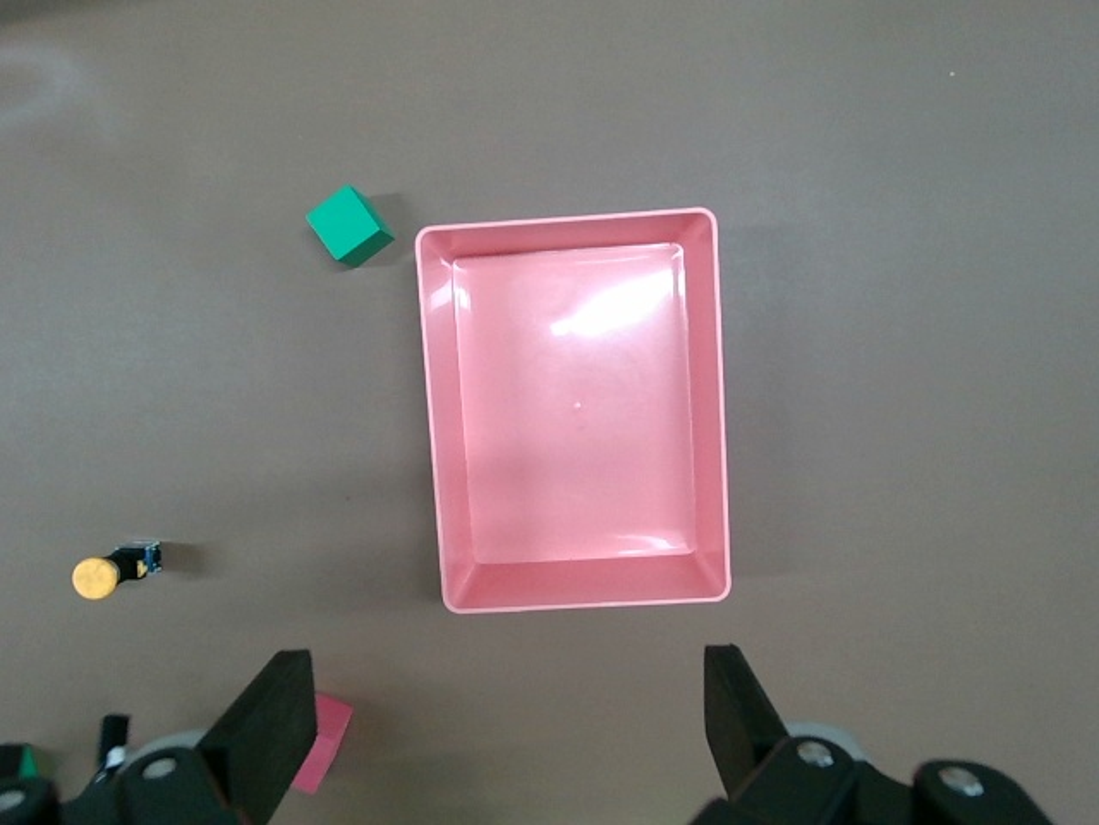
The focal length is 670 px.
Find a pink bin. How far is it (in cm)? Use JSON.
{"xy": [574, 327], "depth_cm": 63.7}
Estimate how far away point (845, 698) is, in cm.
66.2
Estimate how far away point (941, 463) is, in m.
0.636
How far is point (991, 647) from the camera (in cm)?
65.1
